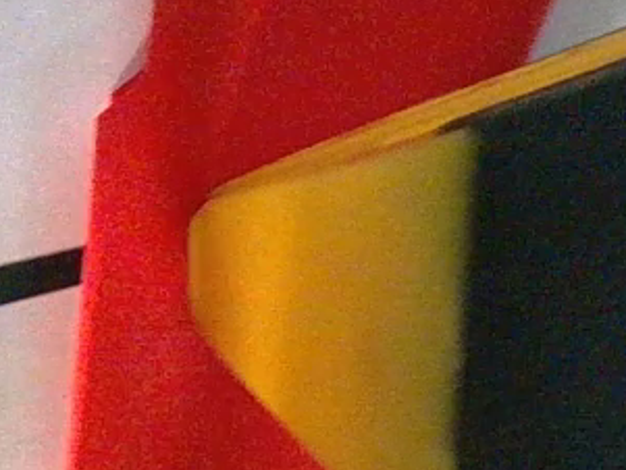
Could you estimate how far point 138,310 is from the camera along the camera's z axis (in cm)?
8.9

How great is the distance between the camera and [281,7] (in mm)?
98

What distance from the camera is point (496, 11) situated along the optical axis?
0.398ft

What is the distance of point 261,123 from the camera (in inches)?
3.79

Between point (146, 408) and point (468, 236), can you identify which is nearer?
point (468, 236)

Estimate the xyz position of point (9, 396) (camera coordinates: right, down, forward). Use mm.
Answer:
(-31, 16, 81)

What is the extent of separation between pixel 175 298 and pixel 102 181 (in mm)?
15

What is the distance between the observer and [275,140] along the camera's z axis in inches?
3.84

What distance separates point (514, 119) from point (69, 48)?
50 mm

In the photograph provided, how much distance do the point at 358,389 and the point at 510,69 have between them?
71mm

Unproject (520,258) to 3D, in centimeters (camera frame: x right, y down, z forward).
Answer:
(1.4, 0.2, 5.8)

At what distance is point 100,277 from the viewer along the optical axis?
8.7 cm

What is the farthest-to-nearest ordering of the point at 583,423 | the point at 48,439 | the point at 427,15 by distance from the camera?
the point at 427,15 → the point at 48,439 → the point at 583,423

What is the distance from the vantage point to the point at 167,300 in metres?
0.090

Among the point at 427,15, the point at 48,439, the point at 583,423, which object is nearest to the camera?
the point at 583,423

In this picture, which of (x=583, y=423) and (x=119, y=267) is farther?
(x=119, y=267)

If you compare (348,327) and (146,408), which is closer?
(348,327)

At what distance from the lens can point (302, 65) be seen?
10.0 centimetres

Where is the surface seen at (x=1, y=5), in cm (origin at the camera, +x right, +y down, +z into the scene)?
(-3.1, -2.3, 8.3)

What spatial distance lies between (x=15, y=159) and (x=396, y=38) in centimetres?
5.2

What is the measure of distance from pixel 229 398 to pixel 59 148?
3.4 centimetres

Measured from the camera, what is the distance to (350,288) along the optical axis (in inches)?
2.70
